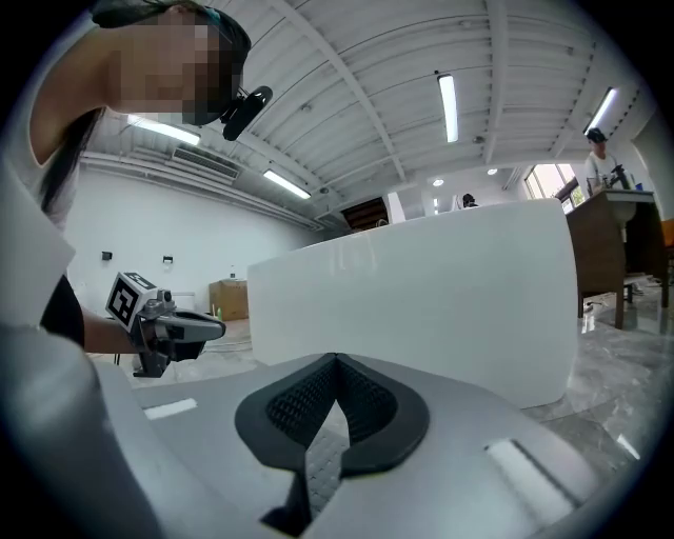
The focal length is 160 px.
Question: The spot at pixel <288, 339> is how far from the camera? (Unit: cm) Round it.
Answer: Roughly 61 cm.

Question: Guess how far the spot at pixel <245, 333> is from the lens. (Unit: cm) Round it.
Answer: Looks like 137 cm.

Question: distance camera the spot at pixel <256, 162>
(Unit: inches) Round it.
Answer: 94 in or so.

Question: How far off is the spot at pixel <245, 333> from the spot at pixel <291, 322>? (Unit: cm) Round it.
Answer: About 112 cm.

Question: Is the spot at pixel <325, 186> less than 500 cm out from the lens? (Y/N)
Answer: Y

